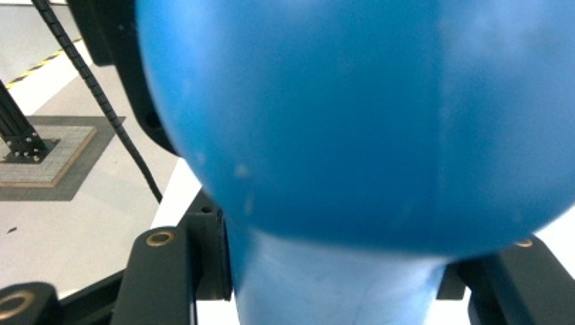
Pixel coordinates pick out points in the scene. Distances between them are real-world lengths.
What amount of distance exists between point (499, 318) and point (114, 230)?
3.335 feet

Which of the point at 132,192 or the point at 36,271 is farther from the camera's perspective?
the point at 132,192

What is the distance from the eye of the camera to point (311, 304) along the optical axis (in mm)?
63

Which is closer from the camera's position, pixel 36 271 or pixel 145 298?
pixel 145 298

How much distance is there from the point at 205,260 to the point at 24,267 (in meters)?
1.022

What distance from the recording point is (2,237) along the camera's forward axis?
87.0 centimetres

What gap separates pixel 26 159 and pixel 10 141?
7.4 centimetres

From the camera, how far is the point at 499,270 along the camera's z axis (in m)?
0.062

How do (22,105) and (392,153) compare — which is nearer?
(392,153)

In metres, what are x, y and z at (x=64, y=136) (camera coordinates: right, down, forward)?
(-0.835, -0.096, 1.150)

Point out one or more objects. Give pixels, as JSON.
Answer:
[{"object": "bottle", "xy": [355, 102]}]

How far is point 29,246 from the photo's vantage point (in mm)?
852

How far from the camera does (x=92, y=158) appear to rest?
1114 millimetres

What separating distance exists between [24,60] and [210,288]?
2028 millimetres

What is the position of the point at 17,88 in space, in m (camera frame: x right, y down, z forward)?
(-1.218, -0.334, 1.390)

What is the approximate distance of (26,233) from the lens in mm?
880

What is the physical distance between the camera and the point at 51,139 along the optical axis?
1.139m

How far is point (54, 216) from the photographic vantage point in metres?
0.924
